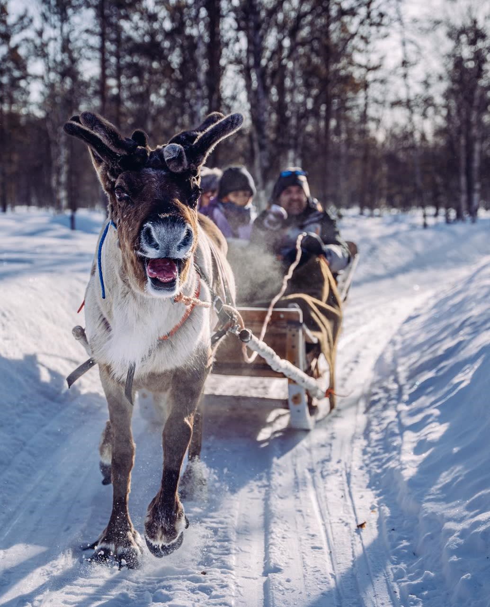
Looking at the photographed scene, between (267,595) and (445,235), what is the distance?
18.1m

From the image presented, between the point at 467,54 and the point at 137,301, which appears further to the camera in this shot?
the point at 467,54

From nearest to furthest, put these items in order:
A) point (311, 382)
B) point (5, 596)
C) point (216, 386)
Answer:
1. point (5, 596)
2. point (311, 382)
3. point (216, 386)

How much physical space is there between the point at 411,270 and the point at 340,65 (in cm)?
762

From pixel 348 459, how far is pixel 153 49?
15665 mm

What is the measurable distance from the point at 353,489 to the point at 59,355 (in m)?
2.85

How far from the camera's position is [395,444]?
3598mm

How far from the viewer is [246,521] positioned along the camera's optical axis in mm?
2865

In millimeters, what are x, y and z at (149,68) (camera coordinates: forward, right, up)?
(17719, -3172, 7812)

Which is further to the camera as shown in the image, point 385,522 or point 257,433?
point 257,433

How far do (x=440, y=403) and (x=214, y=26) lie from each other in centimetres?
1046

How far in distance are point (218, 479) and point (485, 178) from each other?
35.6 metres

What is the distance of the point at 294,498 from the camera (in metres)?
3.10

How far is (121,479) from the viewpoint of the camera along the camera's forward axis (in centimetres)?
264

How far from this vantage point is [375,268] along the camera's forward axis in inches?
511

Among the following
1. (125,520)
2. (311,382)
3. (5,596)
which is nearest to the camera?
(5,596)

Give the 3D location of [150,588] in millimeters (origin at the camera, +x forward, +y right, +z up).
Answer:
(2293, -408, -1227)

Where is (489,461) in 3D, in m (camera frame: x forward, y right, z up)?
(2.73, 1.25, -0.81)

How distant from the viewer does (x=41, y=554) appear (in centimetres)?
246

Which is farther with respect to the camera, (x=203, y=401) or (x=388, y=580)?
(x=203, y=401)

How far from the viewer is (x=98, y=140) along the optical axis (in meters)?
2.14

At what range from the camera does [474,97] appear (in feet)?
73.6

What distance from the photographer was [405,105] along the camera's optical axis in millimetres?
20438
